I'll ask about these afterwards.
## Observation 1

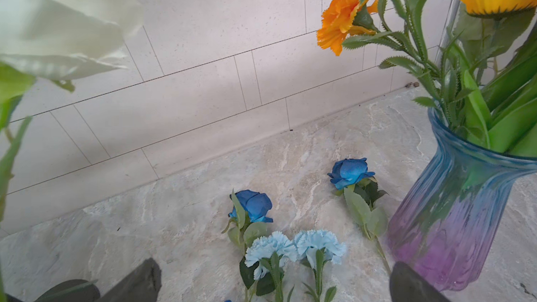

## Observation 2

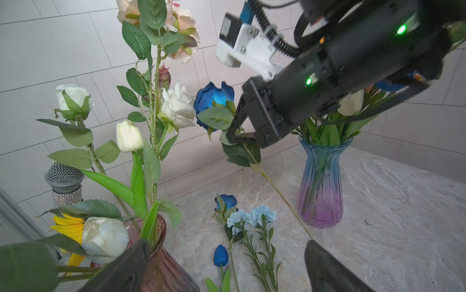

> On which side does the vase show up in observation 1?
Right.
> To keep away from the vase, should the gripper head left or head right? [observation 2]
Left.
